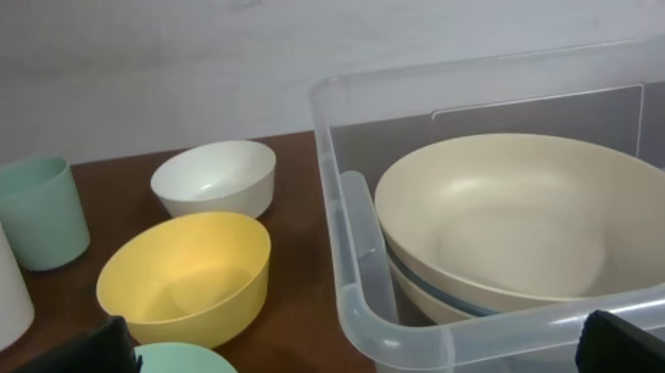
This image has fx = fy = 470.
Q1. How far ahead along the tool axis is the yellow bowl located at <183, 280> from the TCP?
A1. 22.8 cm

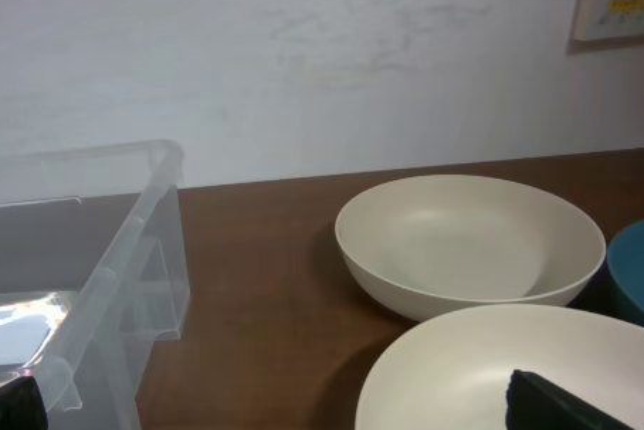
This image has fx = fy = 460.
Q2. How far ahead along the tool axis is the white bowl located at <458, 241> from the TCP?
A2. 32.5 cm

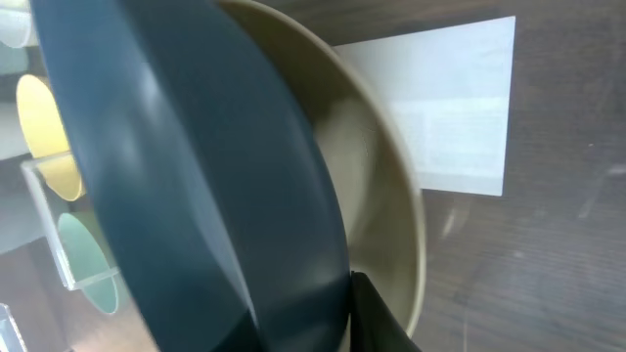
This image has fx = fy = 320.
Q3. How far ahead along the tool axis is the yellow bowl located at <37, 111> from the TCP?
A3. 25.0 cm

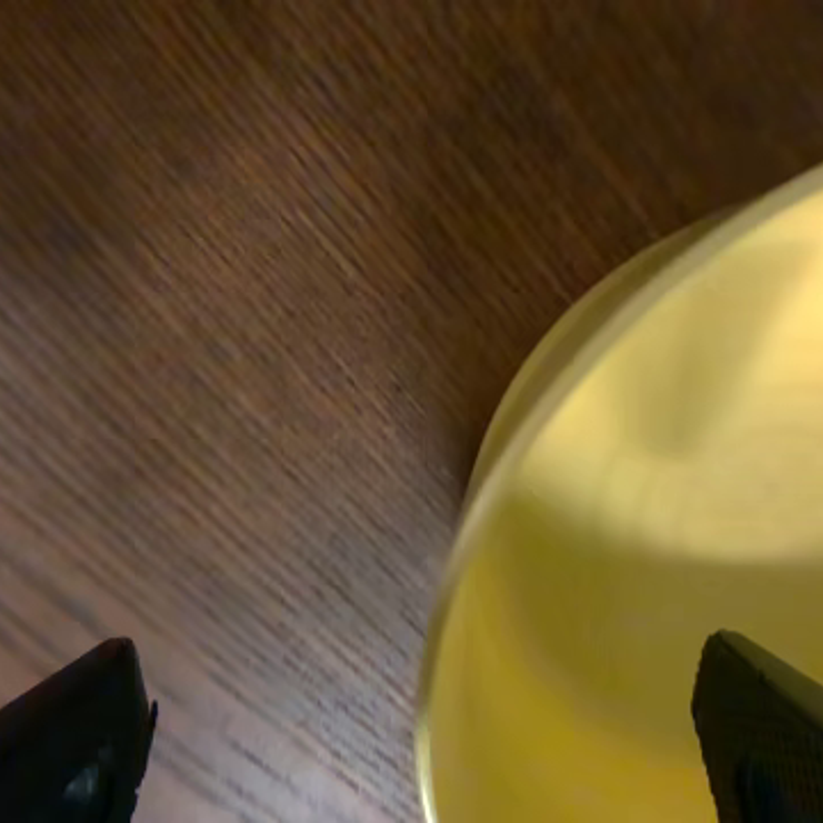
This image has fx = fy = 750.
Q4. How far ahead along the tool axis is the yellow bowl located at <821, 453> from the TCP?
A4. 3.2 cm

